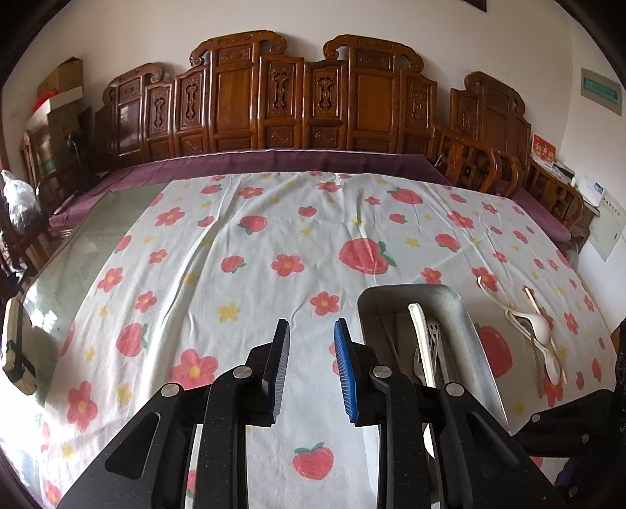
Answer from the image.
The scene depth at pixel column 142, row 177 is 88.4 cm.
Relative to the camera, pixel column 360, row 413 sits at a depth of 6.6 cm.
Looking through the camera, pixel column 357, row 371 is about 8.1 cm away.
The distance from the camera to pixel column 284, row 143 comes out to 107.9 cm.
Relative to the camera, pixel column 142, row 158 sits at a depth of 105.5 cm.
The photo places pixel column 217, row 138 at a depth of 104.7 cm.
